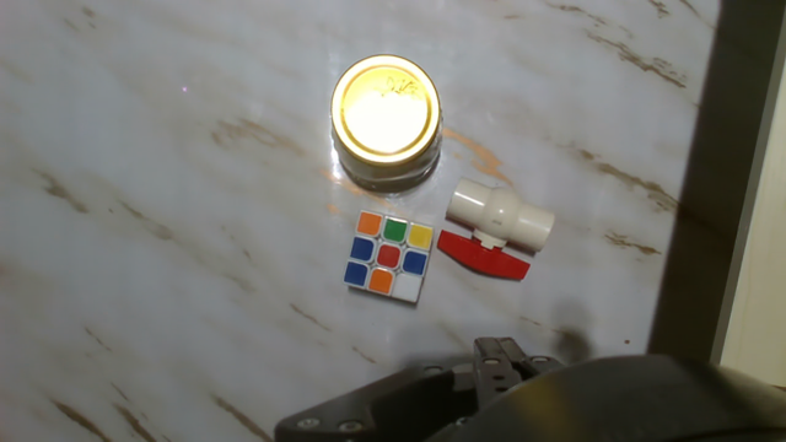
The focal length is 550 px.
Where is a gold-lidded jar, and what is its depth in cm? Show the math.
Pixel: (386, 112)
Edge pixels: (332, 123), (440, 123)
Span in the image = 440 - 332 = 108 px
True span ≈ 7.0 cm
Distance from the camera = focal length × true span / span in the image = 550 × 7.0 / 108 = 35.6 cm
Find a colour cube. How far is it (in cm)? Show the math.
Pixel: (391, 243)
Edge pixels: (379, 293), (398, 217)
Span in the image = √((398 - 379)² + (293 - 217)²) = 78 px
True span ≈ 5.5 cm
Distance from the camera = focal length × true span / span in the image = 550 × 5.5 / 78 = 38.8 cm
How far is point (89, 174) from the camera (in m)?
0.445
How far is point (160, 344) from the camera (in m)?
0.440
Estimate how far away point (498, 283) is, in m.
0.442
